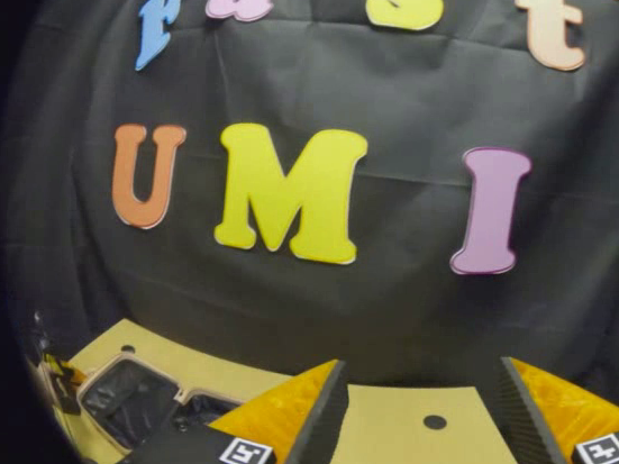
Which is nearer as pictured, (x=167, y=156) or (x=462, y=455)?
(x=462, y=455)

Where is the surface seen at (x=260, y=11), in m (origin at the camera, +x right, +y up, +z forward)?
(-0.176, 0.636, 0.799)

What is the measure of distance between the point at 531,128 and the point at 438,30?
0.344 m

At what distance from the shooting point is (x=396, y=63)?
729mm

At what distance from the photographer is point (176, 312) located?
0.914 m

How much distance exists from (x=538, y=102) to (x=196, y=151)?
821mm

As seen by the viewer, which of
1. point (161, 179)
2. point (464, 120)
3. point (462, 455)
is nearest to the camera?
point (462, 455)

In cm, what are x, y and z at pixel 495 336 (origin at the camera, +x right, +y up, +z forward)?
(42.6, -28.4, 75.4)

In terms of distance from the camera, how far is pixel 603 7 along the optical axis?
2.021 ft

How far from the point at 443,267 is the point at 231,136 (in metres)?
0.580

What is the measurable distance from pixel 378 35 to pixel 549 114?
451mm

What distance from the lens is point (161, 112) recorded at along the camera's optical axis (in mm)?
885

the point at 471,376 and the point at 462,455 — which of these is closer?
the point at 462,455

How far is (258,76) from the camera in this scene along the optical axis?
31.33 inches

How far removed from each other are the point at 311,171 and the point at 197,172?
29.7 centimetres

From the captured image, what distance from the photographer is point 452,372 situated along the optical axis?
77.9 centimetres

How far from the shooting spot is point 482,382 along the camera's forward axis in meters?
0.770

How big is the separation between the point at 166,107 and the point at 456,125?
729mm

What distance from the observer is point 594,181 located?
0.707 metres

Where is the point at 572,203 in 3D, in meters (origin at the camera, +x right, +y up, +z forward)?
(0.621, 0.082, 0.718)

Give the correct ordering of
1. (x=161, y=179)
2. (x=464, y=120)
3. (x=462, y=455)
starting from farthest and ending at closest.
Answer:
(x=161, y=179), (x=464, y=120), (x=462, y=455)

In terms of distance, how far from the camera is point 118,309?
0.983 m

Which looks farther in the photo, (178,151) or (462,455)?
(178,151)
